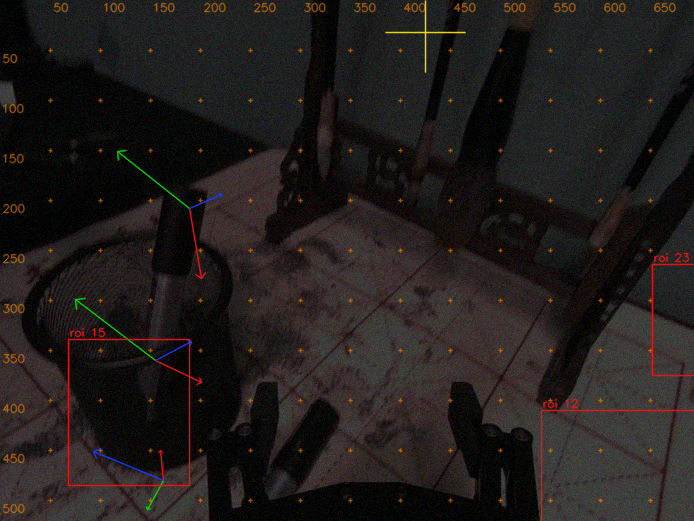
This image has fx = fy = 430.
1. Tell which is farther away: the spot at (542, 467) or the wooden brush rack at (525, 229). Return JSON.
{"value": "wooden brush rack at (525, 229)"}
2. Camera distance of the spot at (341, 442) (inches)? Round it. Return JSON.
{"value_in": 10}
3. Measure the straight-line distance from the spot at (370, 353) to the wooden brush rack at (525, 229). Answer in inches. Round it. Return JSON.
{"value_in": 5}
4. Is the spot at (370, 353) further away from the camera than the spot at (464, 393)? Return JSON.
{"value": true}
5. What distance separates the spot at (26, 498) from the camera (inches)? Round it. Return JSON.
{"value_in": 8}
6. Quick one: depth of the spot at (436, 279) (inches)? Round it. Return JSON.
{"value_in": 14}
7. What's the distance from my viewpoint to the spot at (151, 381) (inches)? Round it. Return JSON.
{"value_in": 7}
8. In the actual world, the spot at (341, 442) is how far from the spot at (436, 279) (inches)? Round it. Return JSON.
{"value_in": 6}
